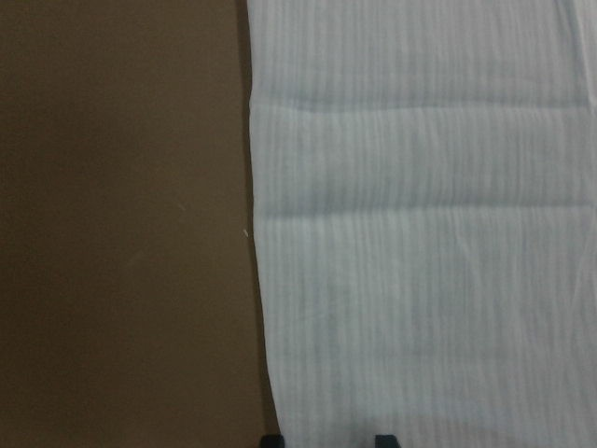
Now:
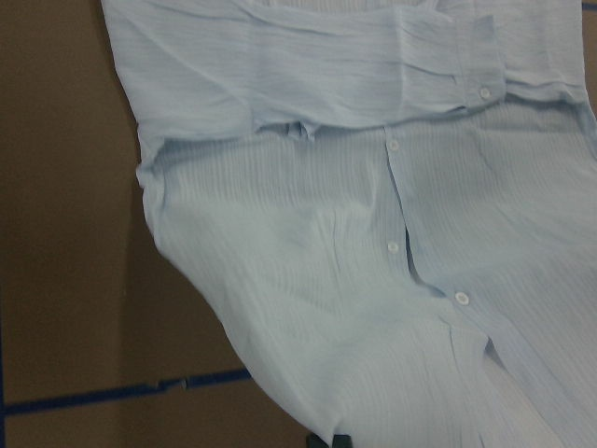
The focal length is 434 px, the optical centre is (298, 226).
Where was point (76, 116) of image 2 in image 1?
out of view
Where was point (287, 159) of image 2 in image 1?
out of view
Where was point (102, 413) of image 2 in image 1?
out of view
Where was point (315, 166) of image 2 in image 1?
out of view
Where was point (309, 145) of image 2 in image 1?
out of view
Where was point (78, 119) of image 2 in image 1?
out of view
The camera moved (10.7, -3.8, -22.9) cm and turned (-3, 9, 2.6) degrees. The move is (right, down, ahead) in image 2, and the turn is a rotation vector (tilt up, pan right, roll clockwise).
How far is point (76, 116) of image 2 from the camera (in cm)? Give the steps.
In image 1: out of view, so can't triangulate
Estimated depth ~ 36.0 cm
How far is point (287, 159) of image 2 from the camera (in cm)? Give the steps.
In image 1: out of view, so can't triangulate
Estimated depth ~ 36.2 cm
